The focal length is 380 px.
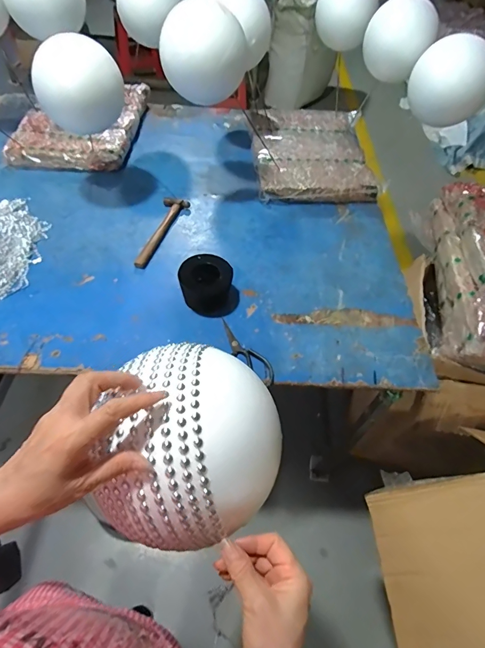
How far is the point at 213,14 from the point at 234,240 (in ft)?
1.597

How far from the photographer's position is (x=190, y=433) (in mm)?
307

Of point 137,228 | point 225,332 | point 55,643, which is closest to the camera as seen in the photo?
point 55,643

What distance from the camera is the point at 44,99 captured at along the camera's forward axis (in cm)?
87.5

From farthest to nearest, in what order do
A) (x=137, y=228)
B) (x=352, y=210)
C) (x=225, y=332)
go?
(x=352, y=210), (x=137, y=228), (x=225, y=332)

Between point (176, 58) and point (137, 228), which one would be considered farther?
point (137, 228)

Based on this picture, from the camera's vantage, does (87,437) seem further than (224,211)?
No

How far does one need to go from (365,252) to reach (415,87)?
46.1cm

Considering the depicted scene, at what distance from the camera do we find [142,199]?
1110mm

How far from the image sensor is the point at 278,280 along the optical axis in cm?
94.2

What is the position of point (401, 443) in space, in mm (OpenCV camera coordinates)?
(504, 381, 1198)

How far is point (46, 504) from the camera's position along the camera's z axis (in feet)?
0.892

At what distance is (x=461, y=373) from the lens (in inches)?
34.20

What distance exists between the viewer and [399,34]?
3.509ft

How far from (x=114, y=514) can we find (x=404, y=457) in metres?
1.145

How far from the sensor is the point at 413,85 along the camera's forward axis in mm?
1024

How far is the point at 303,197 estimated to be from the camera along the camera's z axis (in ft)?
3.697

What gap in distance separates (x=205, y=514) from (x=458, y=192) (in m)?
1.069

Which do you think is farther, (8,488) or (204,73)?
(204,73)

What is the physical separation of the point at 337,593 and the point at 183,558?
48.1cm

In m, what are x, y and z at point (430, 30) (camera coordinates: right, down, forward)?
(0.535, -0.834, 1.073)

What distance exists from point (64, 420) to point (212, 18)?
2.884 ft

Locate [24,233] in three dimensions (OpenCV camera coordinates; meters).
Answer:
(-0.560, -0.232, 0.969)
